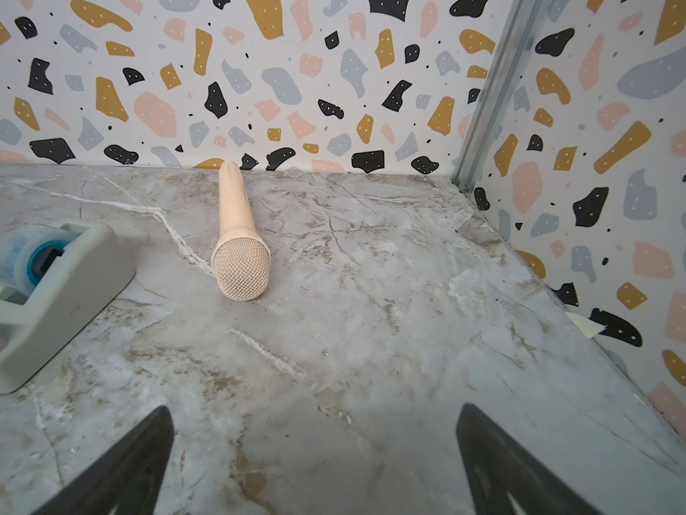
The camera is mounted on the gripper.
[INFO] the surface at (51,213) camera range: 296 mm
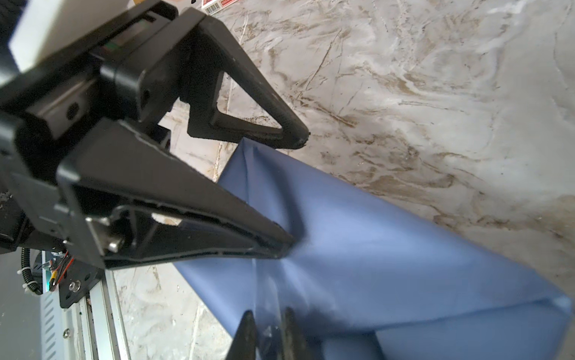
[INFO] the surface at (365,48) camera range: 303 mm
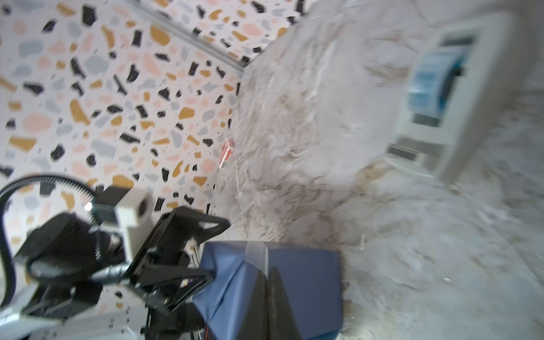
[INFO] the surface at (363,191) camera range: 230 mm
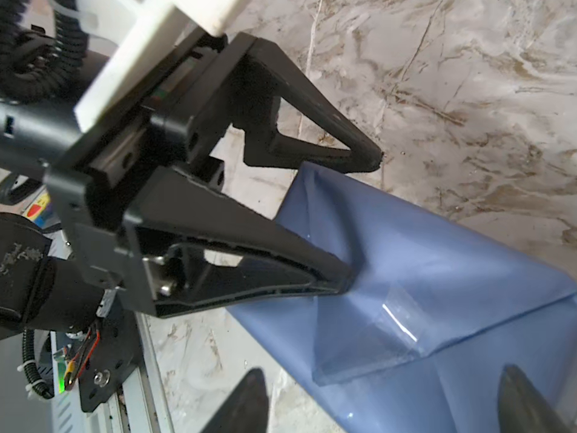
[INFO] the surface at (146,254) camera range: 153 mm
